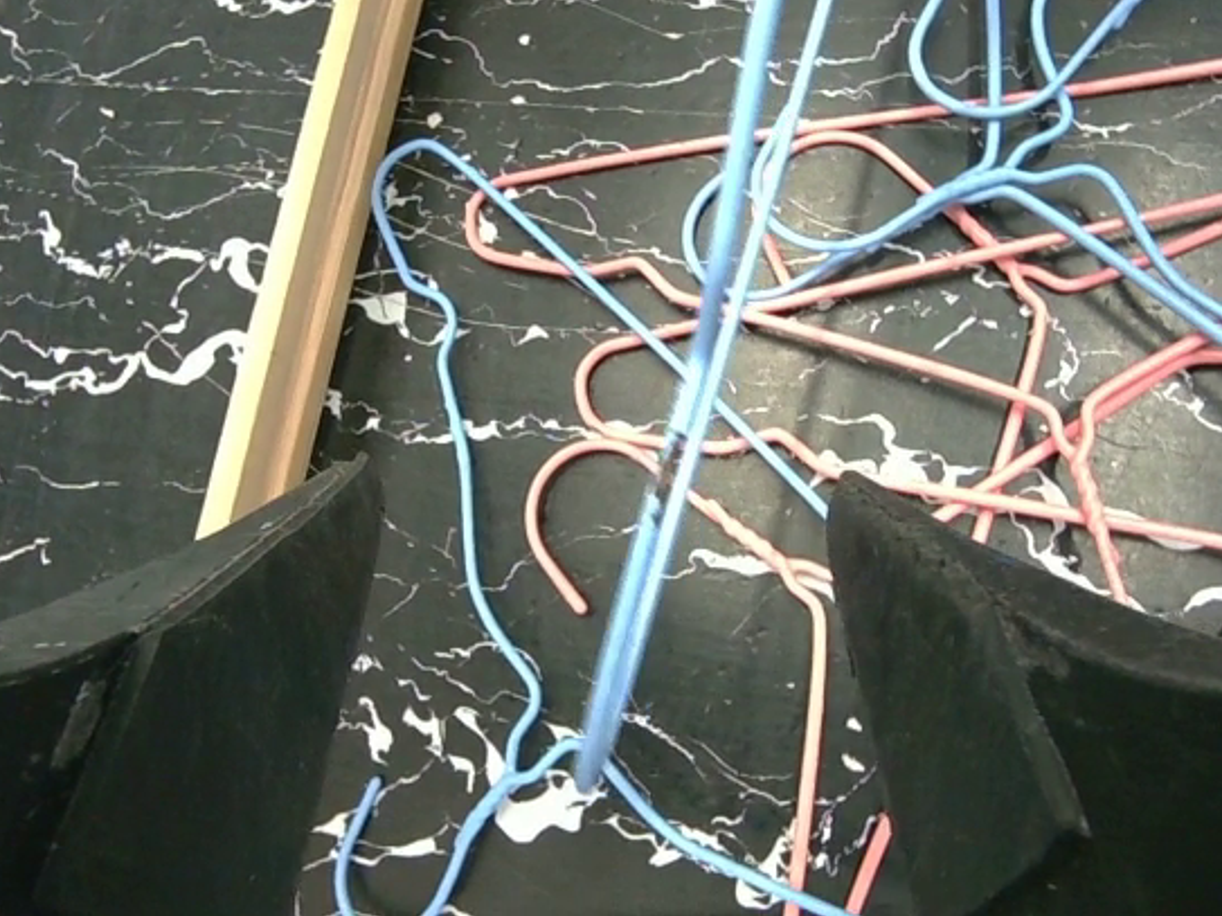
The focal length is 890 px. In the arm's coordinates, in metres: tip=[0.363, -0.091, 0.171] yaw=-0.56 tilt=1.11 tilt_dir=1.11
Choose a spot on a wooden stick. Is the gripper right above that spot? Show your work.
Wooden stick: pixel (275, 406)
Spot straight below the gripper: (708, 542)
Error right in the image ≈ -0.147 m
Error up in the image ≈ 0.047 m
Image right, in the arm's axes = (cos(yaw), sin(yaw)) = (cos(-0.56), sin(-0.56)) = (0.847, -0.531)
Image up, in the arm's axes = (-sin(yaw), cos(yaw)) = (0.531, 0.847)
Move = error right × image right + error up × image up = -0.147 × (0.847, -0.531) + 0.047 × (0.531, 0.847) = (-0.100, 0.118) m
Target = tip + move = (0.363, -0.091) + (-0.100, 0.118) = (0.263, 0.027) m
Length of the move = √((-0.100)² + 0.118²) = 0.155 m
Lined up (within 0.02 m)? 0.155 ≥ 0.02, so no
